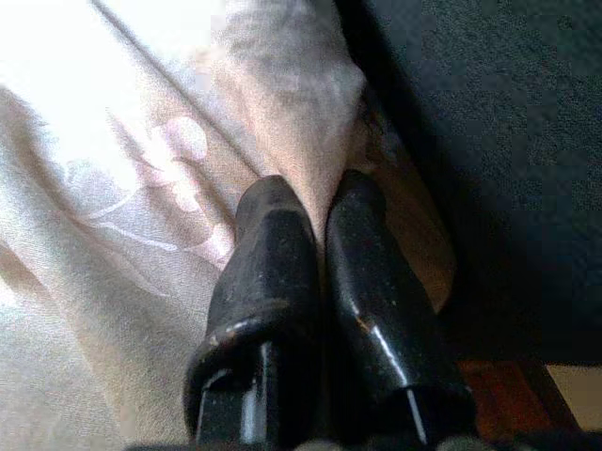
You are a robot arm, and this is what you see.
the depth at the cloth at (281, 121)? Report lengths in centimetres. Approximately 8.7 centimetres
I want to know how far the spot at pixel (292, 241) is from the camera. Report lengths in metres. Approximately 0.064 metres
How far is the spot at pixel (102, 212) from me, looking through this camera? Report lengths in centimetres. Approximately 10.1 centimetres
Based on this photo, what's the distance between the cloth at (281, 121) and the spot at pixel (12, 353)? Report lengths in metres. Approximately 0.079 metres
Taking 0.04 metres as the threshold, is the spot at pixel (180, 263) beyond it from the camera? Yes
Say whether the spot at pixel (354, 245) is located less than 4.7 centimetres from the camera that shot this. No
